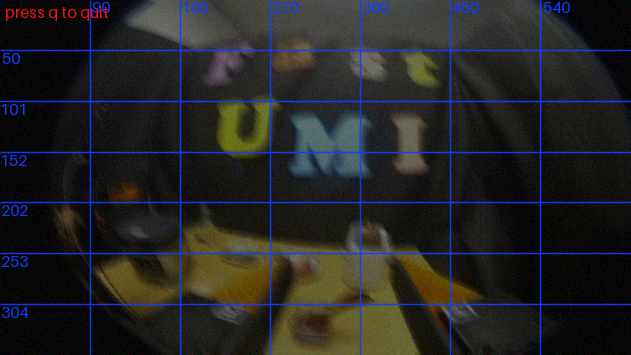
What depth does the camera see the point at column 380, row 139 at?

854 mm from the camera.

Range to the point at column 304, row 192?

The point at column 304, row 192 sits about 905 mm away.

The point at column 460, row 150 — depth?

761 mm or so.

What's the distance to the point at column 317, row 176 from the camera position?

894 mm from the camera.

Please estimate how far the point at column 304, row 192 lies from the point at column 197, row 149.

640 mm

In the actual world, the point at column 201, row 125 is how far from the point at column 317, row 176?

They're about 699 mm apart.

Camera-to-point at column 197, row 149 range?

Close to 905 mm.

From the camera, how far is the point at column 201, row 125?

Approximately 889 mm.

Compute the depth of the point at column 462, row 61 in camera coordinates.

Roughly 713 mm.

